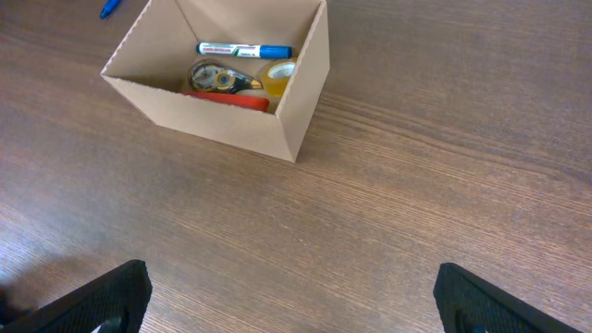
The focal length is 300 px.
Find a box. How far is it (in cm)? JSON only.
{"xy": [154, 55], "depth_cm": 34.4}
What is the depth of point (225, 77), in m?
0.38
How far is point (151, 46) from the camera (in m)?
0.34
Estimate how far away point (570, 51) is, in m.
0.34
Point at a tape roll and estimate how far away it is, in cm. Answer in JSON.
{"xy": [276, 72], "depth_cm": 36.1}
